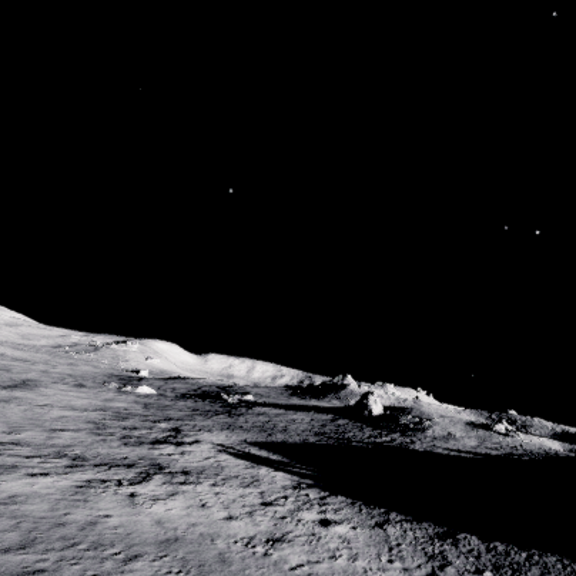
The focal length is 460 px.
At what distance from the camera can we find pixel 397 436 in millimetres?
51219

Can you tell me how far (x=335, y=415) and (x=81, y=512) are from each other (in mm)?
51259

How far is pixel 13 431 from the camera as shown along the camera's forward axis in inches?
994

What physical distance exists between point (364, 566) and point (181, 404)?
4798 centimetres

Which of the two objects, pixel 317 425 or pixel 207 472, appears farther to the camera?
pixel 317 425

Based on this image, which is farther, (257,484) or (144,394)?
(144,394)

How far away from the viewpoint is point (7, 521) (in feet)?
42.7

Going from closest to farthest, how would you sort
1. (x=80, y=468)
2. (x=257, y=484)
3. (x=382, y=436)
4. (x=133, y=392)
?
(x=80, y=468) → (x=257, y=484) → (x=382, y=436) → (x=133, y=392)

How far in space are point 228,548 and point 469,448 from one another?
131 feet

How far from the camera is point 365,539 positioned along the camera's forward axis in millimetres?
19579

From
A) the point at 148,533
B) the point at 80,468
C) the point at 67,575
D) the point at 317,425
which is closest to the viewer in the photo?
the point at 67,575

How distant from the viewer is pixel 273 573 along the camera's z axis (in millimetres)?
13942

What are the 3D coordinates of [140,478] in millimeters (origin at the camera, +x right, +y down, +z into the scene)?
(-7539, 9868, 21478)

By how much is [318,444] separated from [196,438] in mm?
12101

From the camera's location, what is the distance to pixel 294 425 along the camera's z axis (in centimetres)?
5207

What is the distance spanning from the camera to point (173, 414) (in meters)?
49.8

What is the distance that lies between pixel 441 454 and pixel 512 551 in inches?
907

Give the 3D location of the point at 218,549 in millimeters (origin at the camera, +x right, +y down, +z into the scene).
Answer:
(-2439, 9357, 14842)

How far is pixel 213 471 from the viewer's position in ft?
87.3

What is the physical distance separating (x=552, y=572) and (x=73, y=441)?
1007 inches

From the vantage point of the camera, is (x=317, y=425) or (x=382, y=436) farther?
(x=317, y=425)

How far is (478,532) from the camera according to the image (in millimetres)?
22833

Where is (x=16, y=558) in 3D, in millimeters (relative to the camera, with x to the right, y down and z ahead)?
(-7457, 7485, 10894)
